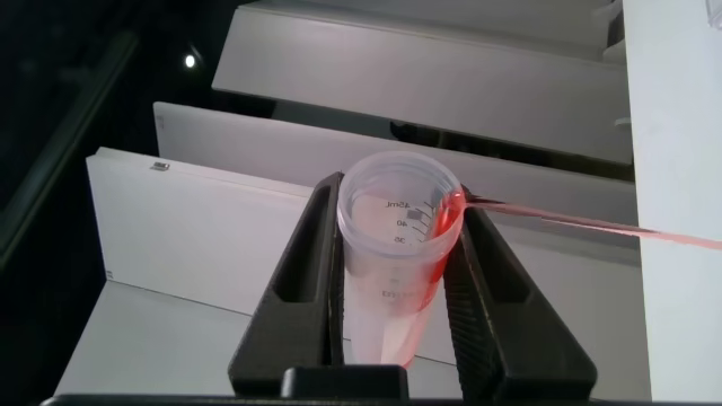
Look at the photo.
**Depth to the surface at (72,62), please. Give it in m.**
2.00 m

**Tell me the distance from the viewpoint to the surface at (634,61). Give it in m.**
0.39 m

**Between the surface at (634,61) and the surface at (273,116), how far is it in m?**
1.50 m

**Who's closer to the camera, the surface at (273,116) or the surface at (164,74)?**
The surface at (273,116)

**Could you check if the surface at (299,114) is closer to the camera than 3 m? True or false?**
True

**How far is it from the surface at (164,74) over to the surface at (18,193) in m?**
1.05 m

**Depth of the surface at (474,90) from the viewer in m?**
1.52 m

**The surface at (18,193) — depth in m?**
1.86 m

